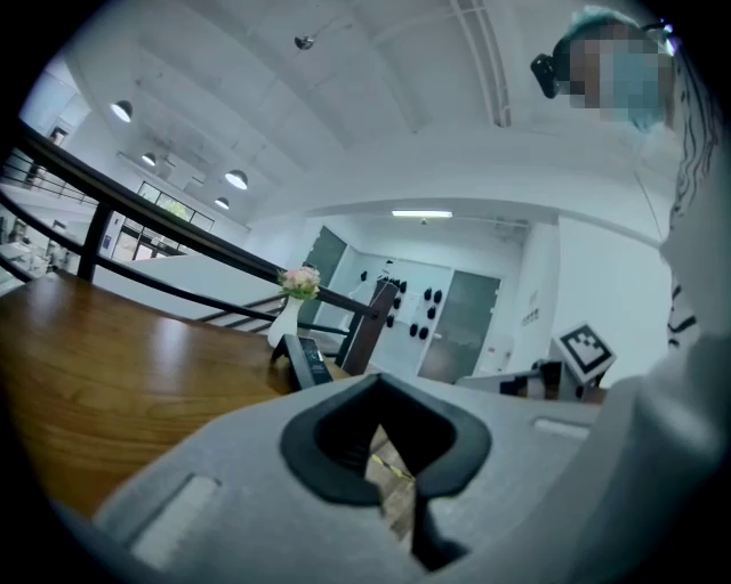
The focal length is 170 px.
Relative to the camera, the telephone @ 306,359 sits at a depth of 1.7 feet.
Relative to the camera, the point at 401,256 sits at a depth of 14.0 feet.
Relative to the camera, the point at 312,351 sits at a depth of 1.9 feet.
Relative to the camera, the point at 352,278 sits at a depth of 16.0 feet.
